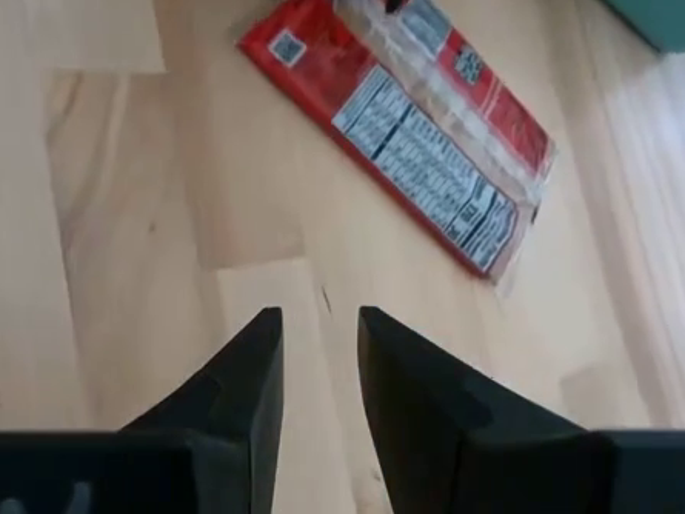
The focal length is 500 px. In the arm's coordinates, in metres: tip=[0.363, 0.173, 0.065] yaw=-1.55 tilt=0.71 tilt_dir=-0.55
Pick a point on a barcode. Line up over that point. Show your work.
Barcode: at (287, 46)
Going straight down, the gripper lands at: (213, 335)
Error right in the picture ≈ 0.029 m
Error up in the picture ≈ 0.125 m
Picture right, in the arm's axes = (cos(yaw), sin(yaw)) = (cos(-1.55), sin(-1.55)) = (0.021, -1.000)
Picture up, in the arm's axes = (-sin(yaw), cos(yaw)) = (1.000, 0.021)
Move = error right * picture right + error up * picture up = 0.029 * (0.021, -1.000) + 0.125 * (1.000, 0.021) = (0.126, -0.026) m
New position = tip + move = (0.363, 0.173) + (0.126, -0.026) = (0.489, 0.147) m
Distance to move = sqrt(0.126^2 + (-0.026)^2) = 0.129 m
Already lined up (within 0.02 m)? 0.129 >= 0.02, so no
